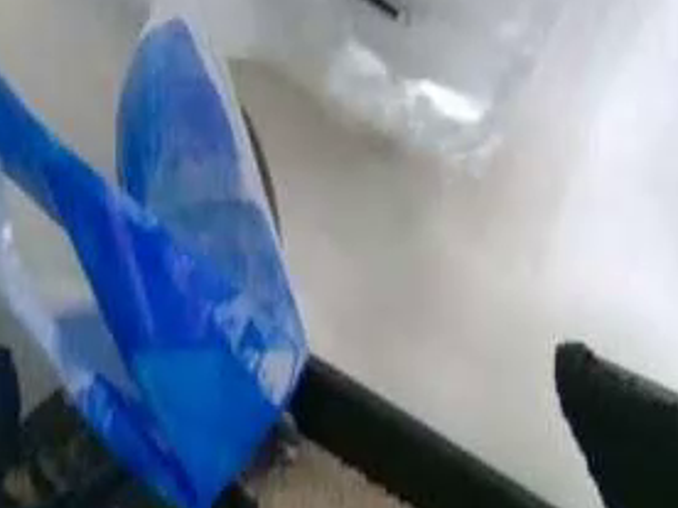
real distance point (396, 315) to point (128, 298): 39.2 centimeters.
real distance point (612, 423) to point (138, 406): 7.3 centimeters.
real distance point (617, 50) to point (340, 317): 19.4 centimeters.
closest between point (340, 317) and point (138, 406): Point (138, 406).
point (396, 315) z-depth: 51.1 centimeters.
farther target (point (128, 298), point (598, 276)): Point (598, 276).
